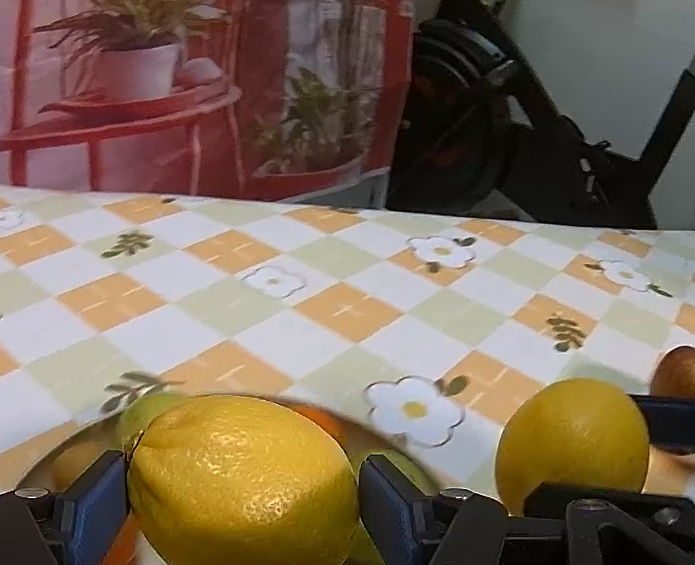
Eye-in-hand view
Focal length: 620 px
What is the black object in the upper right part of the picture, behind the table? It appears to be an exercise bike.
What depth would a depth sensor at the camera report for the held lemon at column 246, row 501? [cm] 12.5 cm
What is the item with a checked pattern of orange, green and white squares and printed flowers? A tablecloth
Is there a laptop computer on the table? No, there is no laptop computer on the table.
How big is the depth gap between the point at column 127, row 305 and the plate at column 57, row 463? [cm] 15.6 cm
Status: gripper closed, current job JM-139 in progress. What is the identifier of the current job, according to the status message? JM-139
